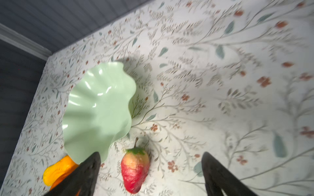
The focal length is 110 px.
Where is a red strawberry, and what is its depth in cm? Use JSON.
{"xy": [135, 171], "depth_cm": 18.5}
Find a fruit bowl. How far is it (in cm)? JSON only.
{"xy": [95, 108], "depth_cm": 33.0}
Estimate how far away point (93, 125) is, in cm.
31.4
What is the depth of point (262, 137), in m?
0.16
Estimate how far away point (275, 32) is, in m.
0.19
